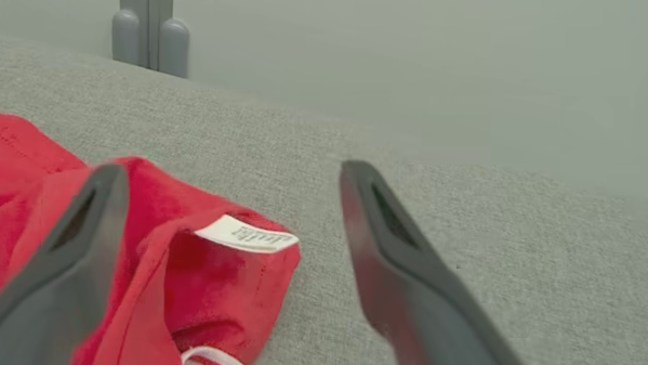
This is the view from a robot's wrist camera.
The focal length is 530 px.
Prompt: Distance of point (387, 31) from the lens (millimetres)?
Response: Its depth is about 650 millimetres.

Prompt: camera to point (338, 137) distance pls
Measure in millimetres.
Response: It's about 362 millimetres away.

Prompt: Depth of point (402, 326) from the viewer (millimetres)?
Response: Maybe 84 millimetres.

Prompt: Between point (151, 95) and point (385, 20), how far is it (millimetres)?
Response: Estimated: 371 millimetres.

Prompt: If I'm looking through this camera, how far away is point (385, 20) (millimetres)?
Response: 641 millimetres.

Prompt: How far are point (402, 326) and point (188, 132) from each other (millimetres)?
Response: 261 millimetres or so.

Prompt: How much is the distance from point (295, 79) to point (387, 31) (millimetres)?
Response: That's roughly 133 millimetres.

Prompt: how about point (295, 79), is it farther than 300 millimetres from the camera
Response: yes

